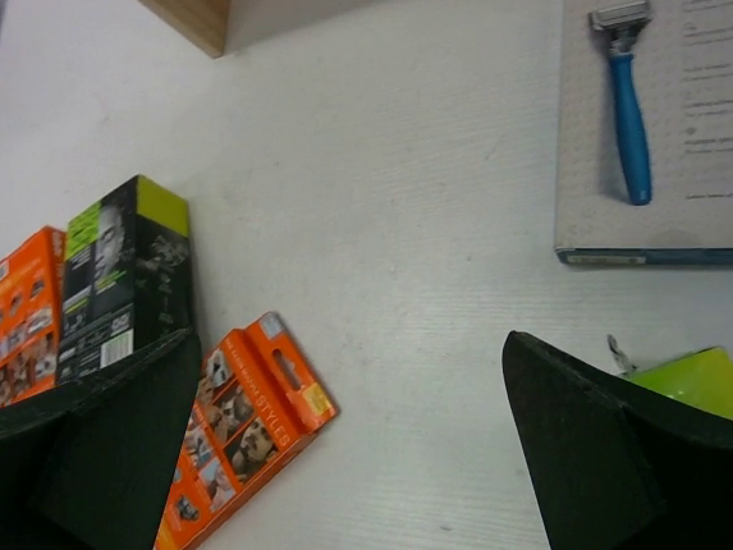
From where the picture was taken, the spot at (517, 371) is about 5.3 inches away.
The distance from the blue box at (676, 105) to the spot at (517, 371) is 8.0 inches.
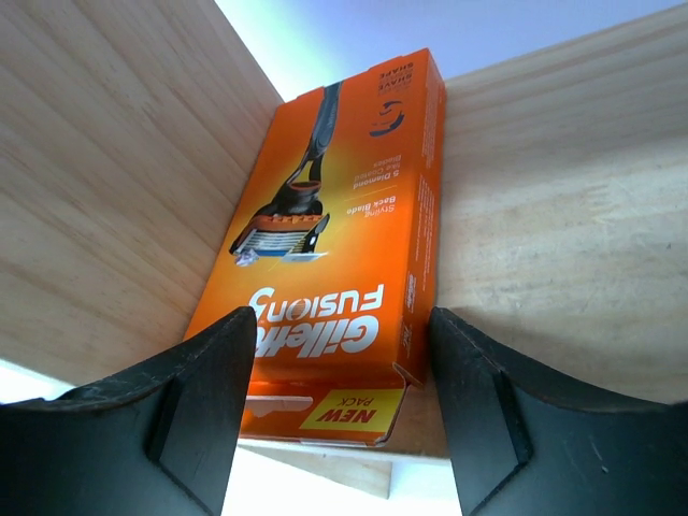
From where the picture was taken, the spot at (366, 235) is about 6.3 inches away.
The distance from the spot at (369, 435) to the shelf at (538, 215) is 4.1 inches.
